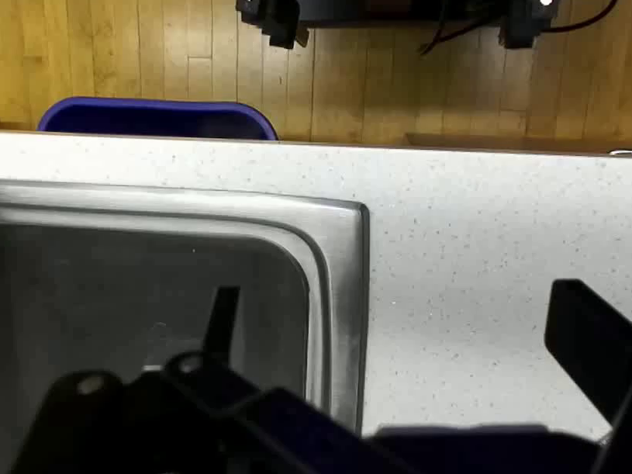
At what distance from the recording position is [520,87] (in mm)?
1237

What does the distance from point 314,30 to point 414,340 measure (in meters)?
0.957

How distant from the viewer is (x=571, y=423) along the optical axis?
47.4cm

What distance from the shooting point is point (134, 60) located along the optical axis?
1.321 m

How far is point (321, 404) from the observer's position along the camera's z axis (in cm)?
49.7

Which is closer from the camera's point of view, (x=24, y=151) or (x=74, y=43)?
(x=24, y=151)

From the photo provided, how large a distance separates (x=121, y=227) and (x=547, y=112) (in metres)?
1.041

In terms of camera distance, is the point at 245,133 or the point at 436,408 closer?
the point at 436,408

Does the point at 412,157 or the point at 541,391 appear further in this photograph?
the point at 541,391

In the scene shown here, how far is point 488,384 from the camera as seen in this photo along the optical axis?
47.5cm

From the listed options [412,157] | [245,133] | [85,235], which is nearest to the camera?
[412,157]

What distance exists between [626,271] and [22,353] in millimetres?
645

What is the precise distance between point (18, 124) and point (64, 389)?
1502 millimetres

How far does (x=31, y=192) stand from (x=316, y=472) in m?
0.482

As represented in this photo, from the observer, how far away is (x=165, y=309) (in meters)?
0.638

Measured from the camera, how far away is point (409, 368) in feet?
1.577

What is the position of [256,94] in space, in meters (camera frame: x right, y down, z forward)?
(-0.139, -0.330, 1.306)

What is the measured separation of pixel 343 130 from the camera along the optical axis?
4.272 feet

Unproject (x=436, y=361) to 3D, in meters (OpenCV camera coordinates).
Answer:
(0.100, 0.104, 0.476)

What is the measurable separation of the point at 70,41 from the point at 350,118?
693mm

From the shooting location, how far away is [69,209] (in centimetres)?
48.7

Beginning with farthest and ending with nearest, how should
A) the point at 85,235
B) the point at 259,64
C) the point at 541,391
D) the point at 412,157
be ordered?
the point at 259,64 → the point at 85,235 → the point at 541,391 → the point at 412,157

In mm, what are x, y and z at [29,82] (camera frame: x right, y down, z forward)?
(-707, -380, 1364)
